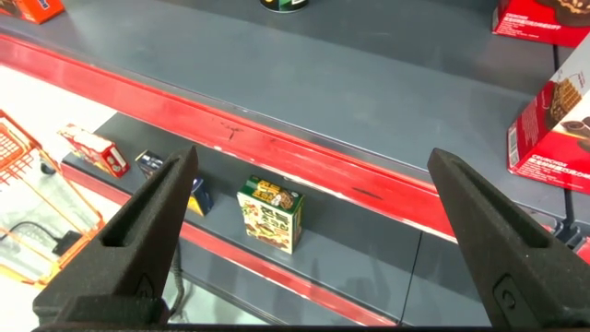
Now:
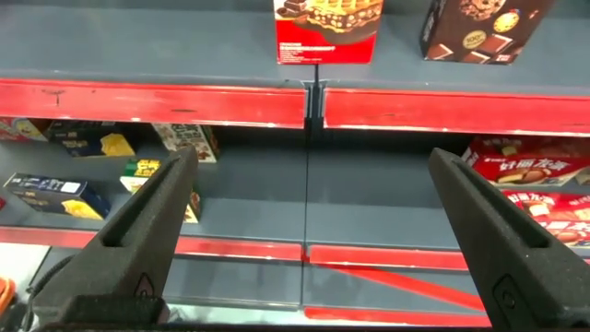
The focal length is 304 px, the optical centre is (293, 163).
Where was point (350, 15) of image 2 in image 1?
out of view
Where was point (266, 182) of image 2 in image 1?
[372, 232]
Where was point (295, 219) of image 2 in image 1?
[395, 290]
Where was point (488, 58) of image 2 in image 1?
out of view
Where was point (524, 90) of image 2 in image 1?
out of view
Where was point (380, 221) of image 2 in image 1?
hidden
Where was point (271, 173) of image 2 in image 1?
[380, 224]
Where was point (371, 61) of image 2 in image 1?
out of view
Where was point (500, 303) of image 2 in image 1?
on the gripper
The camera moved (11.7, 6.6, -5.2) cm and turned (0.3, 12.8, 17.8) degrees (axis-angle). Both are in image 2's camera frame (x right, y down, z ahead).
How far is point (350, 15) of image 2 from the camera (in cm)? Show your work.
In image 1: out of view, so can't triangulate
Estimated depth ~ 26.5 cm
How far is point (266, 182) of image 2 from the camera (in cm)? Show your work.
In image 1: (372, 232)
Lens distortion: small
Corrected for the turn = (372, 232) rotated by (-0.3, -12.8, -17.8) degrees = (320, 215)
Disparity in x = 320 - 266 = 54 px
Pixels from centre = 320 - 293 = 27 px
Depth = (focal length * move right - pixels from centre * move ahead) / disparity = (304 * 11.7 - 27 * (-5.2)) / 54 = (3556.8 - (-140.4)) / 54 = 3697.2 / 54 = 68.5 cm
